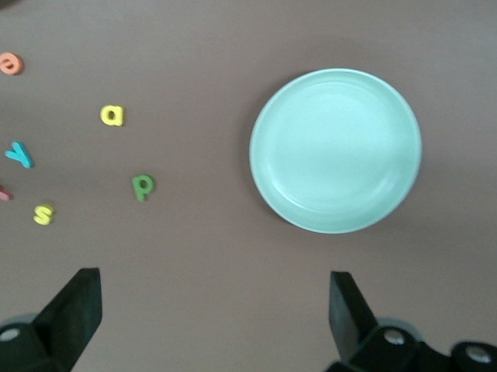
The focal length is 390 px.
Operator question: how far should I jog the arm left/right and up/down to center on the blue plate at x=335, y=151?
12.5 centimeters to the right, 0.6 centimeters up
By how much should the gripper move forward to bring its tips level with the blue plate?
31.6 centimeters
